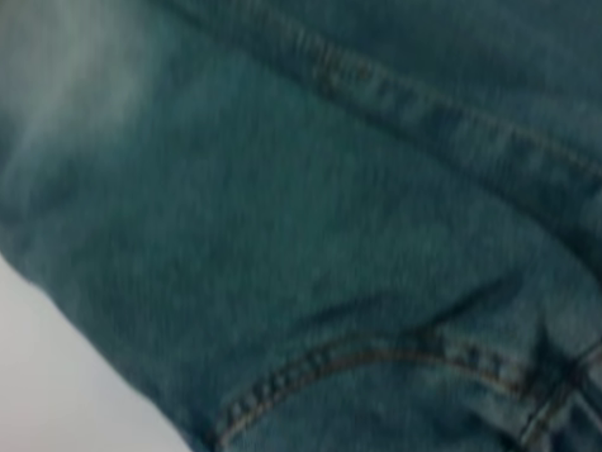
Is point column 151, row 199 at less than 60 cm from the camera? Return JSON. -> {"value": true}
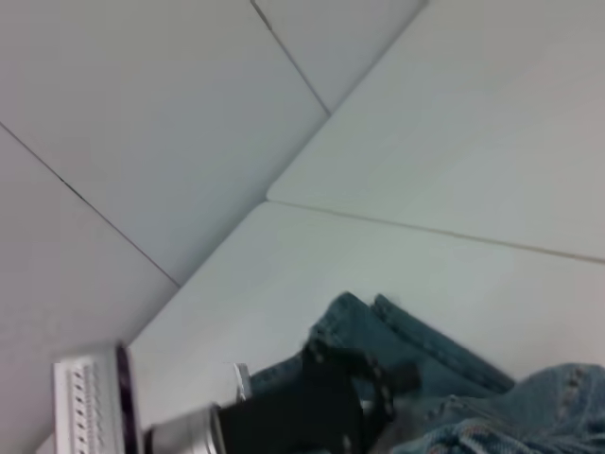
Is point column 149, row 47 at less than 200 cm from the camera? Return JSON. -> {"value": true}
